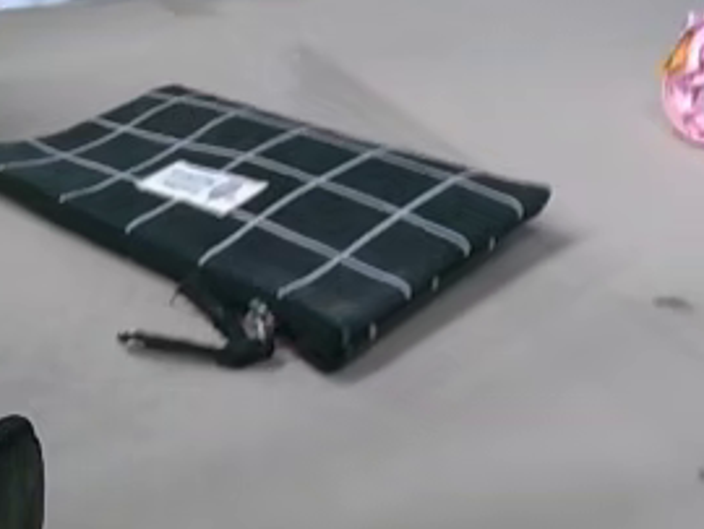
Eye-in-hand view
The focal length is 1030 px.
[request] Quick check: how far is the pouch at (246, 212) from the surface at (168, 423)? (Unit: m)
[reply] 0.105 m
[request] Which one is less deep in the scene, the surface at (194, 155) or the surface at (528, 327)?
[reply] the surface at (528, 327)
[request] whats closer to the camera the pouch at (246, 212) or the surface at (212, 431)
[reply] the surface at (212, 431)
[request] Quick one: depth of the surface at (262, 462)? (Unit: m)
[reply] 0.284 m
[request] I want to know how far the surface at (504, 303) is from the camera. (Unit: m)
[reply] 0.364 m
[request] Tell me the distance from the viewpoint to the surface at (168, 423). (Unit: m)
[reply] 0.297 m
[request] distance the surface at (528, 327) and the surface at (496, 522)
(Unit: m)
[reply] 0.098 m
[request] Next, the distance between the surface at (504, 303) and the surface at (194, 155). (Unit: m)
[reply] 0.148 m
